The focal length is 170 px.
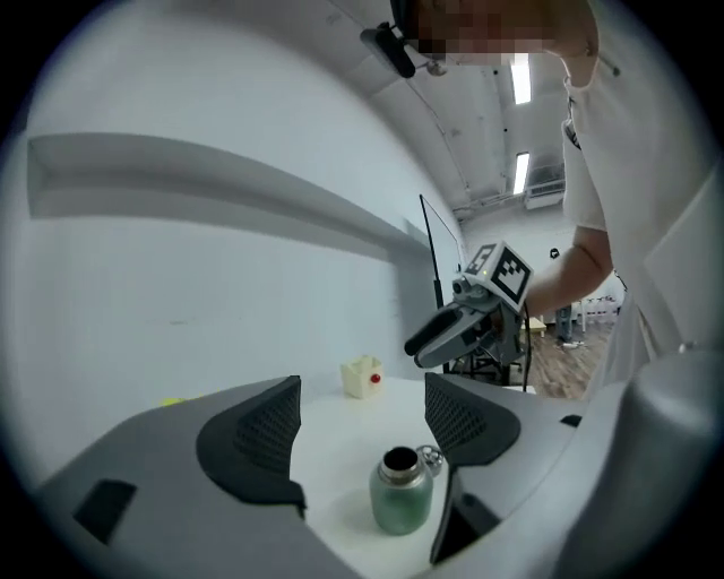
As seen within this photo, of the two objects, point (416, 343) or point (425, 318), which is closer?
point (416, 343)

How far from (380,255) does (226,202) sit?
33.95 inches

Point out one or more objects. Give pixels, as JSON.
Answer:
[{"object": "lid", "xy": [430, 458]}, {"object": "bottle", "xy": [402, 492]}]

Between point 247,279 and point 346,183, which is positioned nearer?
point 247,279

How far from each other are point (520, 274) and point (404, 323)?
1.07 m

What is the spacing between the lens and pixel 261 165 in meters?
0.39

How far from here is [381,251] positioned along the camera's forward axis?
1.10 metres

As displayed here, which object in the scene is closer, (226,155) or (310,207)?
(226,155)

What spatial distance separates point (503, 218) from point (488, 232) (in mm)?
556

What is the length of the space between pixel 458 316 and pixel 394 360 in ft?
3.03

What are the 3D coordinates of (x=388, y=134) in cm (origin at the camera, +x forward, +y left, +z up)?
(129.2, -24.8, 149.9)

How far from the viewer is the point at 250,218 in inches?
19.62

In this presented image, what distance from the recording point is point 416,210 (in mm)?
1365

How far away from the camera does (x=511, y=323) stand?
0.17 meters

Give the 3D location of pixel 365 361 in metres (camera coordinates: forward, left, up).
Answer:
(0.581, -0.011, -0.257)

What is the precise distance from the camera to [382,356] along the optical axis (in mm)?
952

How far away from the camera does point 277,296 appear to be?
0.55 m

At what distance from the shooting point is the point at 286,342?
1.802 ft
